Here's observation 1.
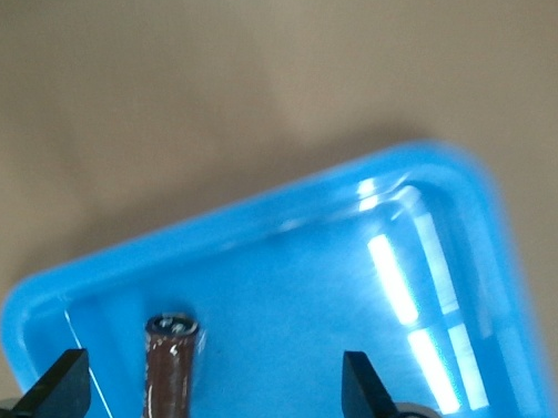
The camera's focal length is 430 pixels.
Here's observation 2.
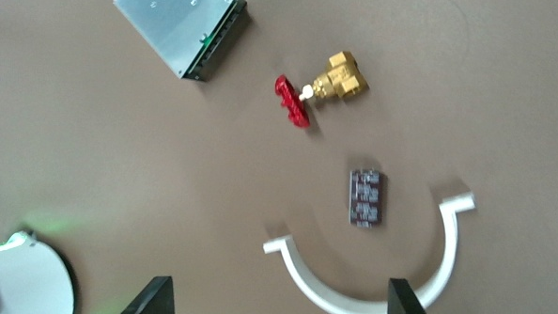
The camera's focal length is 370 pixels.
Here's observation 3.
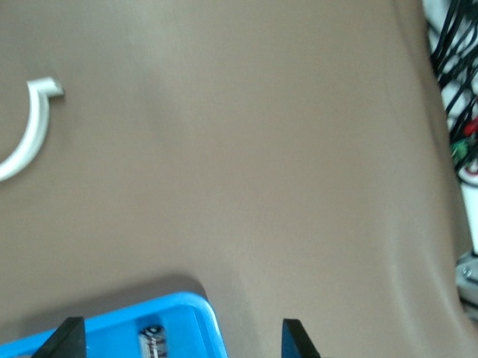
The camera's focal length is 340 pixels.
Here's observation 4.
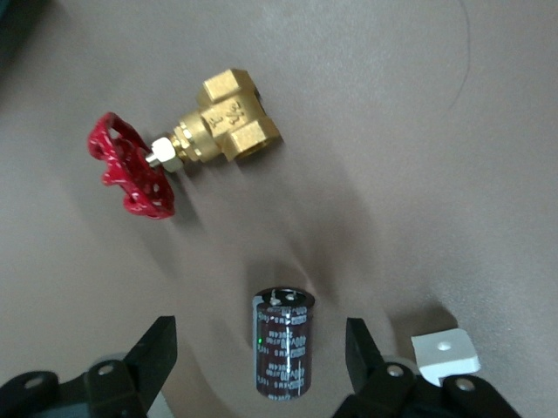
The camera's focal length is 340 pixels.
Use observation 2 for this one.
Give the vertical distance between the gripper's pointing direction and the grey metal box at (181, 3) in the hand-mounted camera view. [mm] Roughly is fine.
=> up 200 millimeters
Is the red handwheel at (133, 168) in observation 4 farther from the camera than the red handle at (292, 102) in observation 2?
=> nope
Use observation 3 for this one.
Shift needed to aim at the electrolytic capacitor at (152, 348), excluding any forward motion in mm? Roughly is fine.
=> left 48 millimeters; down 110 millimeters
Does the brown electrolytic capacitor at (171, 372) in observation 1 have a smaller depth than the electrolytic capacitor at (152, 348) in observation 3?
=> yep
